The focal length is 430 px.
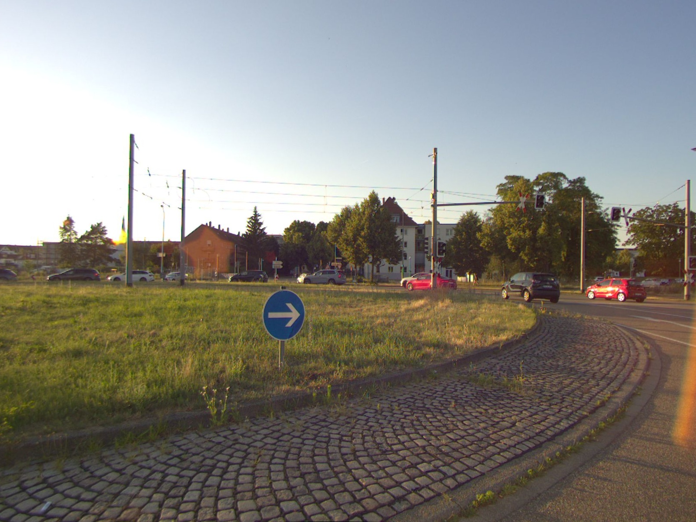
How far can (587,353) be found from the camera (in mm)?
7297

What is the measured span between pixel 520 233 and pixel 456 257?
57.5 feet

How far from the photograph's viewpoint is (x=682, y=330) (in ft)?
37.5

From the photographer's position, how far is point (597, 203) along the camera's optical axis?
202ft

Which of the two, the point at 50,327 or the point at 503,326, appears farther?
the point at 503,326

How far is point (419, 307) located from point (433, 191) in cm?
1454

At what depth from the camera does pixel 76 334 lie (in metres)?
6.29

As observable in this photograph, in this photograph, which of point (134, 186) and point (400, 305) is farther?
point (134, 186)

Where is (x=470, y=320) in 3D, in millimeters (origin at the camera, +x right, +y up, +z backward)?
(2883, -1351, -10256)

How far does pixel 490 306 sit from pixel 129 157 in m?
21.0

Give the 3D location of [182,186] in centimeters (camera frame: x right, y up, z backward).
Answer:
(-1289, 557, -3292)

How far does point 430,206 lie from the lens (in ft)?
86.8

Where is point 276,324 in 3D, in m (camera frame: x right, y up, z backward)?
(-0.88, -0.75, -5.18)

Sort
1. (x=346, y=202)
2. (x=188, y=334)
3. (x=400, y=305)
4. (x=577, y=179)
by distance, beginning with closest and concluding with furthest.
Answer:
(x=188, y=334) < (x=400, y=305) < (x=577, y=179) < (x=346, y=202)

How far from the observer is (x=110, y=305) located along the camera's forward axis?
1026 cm

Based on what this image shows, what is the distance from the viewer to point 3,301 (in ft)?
34.0

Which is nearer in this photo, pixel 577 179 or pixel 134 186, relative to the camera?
pixel 134 186

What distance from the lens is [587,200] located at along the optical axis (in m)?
49.7

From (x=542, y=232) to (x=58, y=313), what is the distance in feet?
143

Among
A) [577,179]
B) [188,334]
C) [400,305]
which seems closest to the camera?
[188,334]

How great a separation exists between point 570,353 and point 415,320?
3447mm

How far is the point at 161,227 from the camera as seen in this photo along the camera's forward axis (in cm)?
6027

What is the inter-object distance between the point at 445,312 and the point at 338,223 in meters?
57.0
